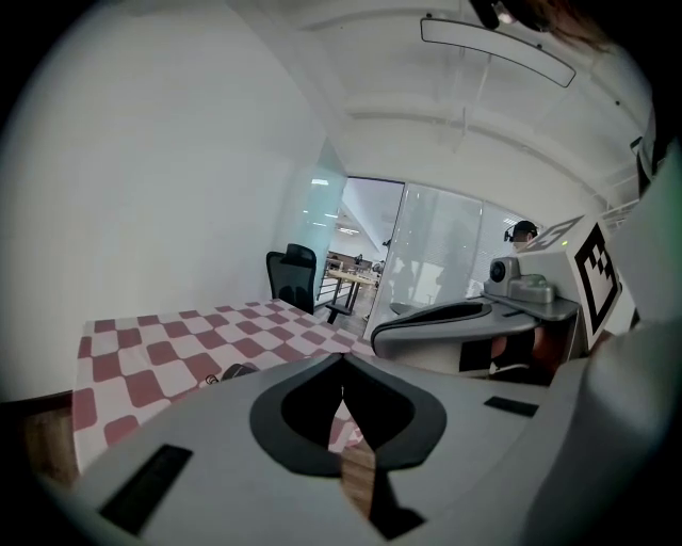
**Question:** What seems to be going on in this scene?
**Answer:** Gripper devices are being held or moved beside a covered table, but no object is clearly being handled yet.

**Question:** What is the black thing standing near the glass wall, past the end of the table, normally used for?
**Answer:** It is an office chair, normally used for sitting on at a desk or table.

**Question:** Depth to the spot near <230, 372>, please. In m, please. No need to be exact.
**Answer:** ~0.2 meters

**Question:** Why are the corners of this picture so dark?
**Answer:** The camera's wide fisheye lens leaves the corners black, outside its rounded view.

